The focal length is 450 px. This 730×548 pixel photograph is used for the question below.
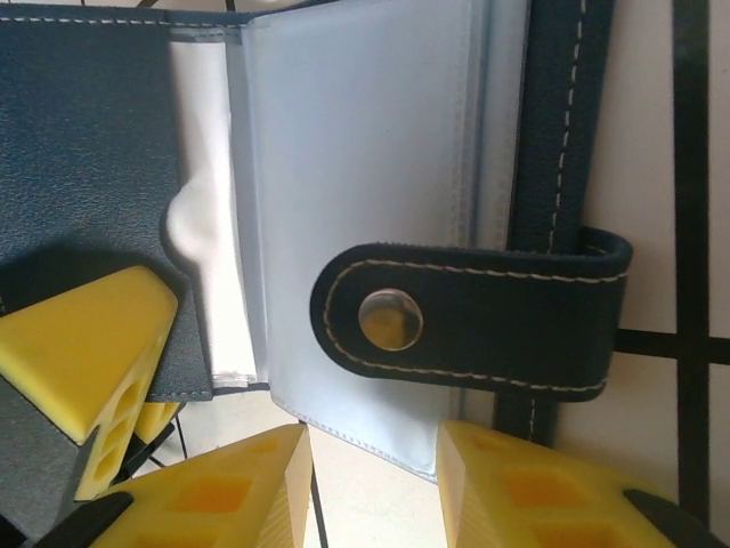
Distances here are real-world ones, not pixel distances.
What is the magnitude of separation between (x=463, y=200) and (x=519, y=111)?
1.7cm

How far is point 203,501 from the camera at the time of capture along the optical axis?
0.227 ft

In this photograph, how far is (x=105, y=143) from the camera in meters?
0.107

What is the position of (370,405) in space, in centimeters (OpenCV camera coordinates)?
(0.1, 3.0, 10.7)

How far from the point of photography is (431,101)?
8.0 cm

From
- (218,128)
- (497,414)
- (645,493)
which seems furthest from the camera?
(218,128)

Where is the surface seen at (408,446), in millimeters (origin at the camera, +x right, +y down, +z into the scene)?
(10, 38, 103)

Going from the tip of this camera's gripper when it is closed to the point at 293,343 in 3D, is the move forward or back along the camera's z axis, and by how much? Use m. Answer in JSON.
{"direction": "forward", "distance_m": 0.024}

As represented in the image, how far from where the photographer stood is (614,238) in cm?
6.9

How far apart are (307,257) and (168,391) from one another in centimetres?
6.2

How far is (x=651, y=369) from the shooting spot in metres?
0.071

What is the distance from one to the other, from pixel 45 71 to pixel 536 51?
105 millimetres

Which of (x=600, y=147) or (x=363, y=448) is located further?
(x=363, y=448)

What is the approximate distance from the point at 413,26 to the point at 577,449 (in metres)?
0.082

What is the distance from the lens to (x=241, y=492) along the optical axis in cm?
6.8

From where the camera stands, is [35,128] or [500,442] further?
[35,128]

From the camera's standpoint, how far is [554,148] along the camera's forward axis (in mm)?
71

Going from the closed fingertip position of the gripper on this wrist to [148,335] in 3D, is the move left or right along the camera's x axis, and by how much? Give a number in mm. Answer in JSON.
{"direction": "left", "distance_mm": 56}

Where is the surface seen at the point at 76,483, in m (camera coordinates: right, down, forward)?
(-0.068, 0.049, 0.106)

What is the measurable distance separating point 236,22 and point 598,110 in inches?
3.16

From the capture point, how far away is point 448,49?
76mm

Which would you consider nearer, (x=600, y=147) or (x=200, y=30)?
(x=600, y=147)

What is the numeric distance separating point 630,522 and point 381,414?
58 millimetres

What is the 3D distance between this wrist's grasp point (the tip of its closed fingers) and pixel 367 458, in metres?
0.034

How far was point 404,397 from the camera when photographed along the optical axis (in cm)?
10.0

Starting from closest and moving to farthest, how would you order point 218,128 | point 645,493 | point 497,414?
point 645,493 < point 497,414 < point 218,128

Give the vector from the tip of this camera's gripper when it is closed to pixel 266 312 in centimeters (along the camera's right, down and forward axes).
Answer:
(-2.9, -2.5, 3.0)
